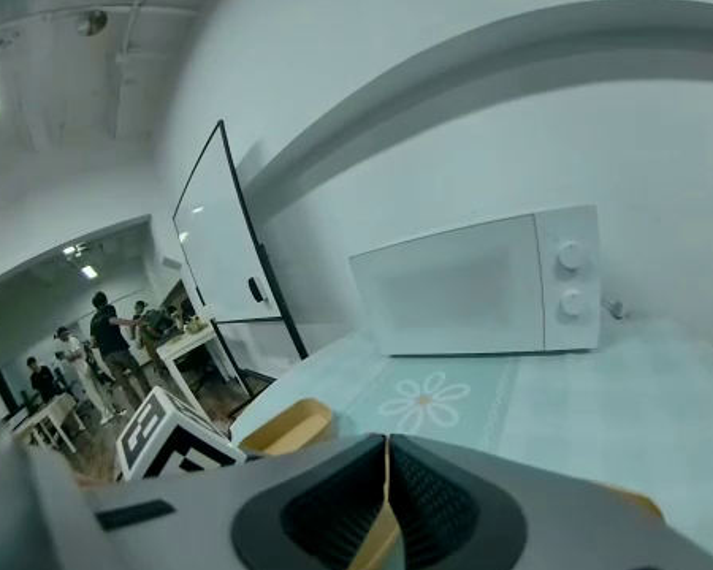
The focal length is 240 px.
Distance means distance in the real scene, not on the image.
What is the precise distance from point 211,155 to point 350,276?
0.87 m

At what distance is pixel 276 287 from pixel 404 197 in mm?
622

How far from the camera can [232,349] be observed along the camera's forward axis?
2695 millimetres

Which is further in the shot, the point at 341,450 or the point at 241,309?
the point at 241,309

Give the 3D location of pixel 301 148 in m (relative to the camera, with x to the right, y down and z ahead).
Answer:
(-0.236, -0.573, 0.958)

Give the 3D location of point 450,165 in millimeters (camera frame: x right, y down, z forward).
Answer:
(283, -385, 690)

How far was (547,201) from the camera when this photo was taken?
1.762ft

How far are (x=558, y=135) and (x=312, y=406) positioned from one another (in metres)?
0.89

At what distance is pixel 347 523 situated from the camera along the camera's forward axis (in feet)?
0.21

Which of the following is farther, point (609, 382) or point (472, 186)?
point (472, 186)

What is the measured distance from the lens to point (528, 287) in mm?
326

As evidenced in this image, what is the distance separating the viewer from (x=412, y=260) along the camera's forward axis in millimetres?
430

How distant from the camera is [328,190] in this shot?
103.6 cm

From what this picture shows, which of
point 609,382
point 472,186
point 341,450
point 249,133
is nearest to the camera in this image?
point 341,450

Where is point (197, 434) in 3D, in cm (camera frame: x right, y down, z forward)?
(-11.4, 9.8, 13.3)

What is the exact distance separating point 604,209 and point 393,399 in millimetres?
728

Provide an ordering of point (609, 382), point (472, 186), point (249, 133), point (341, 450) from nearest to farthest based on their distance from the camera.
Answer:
point (341, 450)
point (609, 382)
point (472, 186)
point (249, 133)

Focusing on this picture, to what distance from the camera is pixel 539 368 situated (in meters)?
0.32

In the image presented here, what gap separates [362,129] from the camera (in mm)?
844

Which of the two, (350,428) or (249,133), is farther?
(249,133)

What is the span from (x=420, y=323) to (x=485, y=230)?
0.22 m

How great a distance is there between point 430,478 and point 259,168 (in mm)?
1252

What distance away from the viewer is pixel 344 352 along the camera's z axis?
679mm
